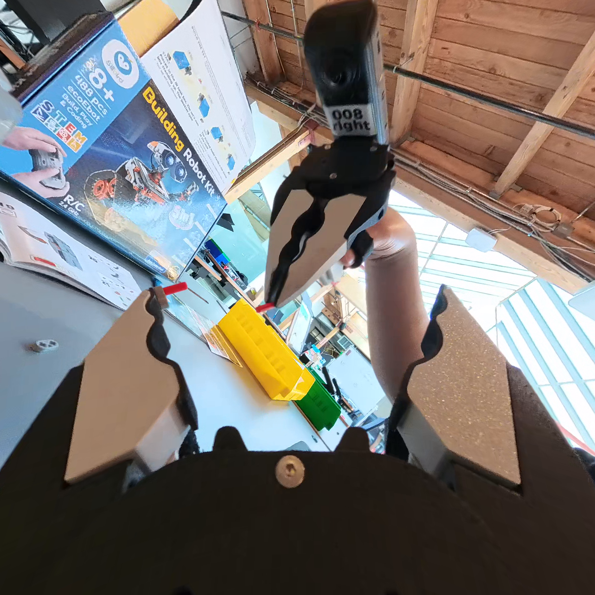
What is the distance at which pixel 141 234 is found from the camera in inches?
16.44

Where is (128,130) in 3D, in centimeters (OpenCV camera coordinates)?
(-23.6, -23.2, 34.8)

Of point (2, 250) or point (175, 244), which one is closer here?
point (2, 250)

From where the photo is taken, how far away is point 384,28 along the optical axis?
2.416 m

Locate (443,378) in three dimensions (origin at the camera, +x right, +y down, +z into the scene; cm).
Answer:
(4.3, 2.4, 7.4)

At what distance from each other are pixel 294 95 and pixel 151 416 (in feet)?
15.799

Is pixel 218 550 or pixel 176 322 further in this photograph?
pixel 176 322

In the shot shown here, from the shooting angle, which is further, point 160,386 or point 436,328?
point 436,328

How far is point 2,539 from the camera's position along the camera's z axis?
0.045 m

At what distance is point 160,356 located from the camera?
9.3cm

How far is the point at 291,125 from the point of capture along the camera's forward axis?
367.3cm

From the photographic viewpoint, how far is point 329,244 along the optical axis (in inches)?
6.73

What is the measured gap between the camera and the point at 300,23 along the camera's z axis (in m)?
3.103

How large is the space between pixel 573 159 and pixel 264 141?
4.170 metres

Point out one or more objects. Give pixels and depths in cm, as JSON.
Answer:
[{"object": "red pin", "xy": [174, 287], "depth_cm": 13.6}, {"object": "kit box", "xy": [112, 154], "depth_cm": 34.2}]

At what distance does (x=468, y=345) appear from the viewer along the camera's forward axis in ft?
0.278

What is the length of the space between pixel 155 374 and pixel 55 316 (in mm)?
204

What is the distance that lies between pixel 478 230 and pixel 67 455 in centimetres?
303.4
